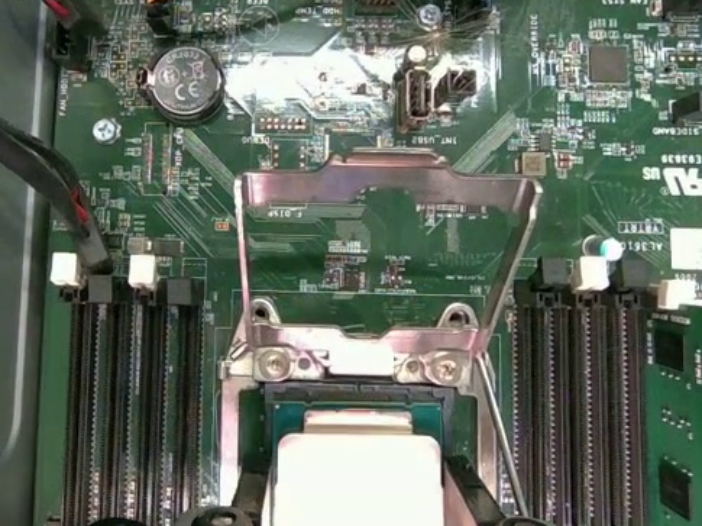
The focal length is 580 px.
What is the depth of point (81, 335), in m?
0.16
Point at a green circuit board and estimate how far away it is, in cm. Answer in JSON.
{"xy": [578, 73], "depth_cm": 16.6}
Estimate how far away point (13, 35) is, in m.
0.15
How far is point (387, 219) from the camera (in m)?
0.16
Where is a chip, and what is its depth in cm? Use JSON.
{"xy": [607, 58], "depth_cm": 16.6}
